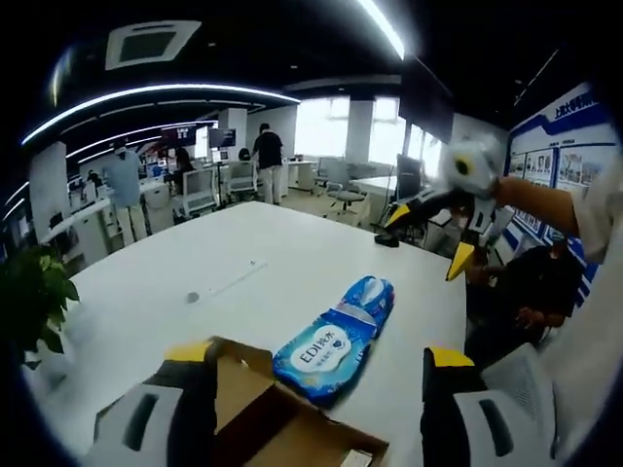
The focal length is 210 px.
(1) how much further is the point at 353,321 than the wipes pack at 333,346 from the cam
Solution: About 4.9 centimeters.
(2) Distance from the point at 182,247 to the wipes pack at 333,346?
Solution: About 65.0 centimeters, straight-line.
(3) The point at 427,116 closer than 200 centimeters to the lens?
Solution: Yes.
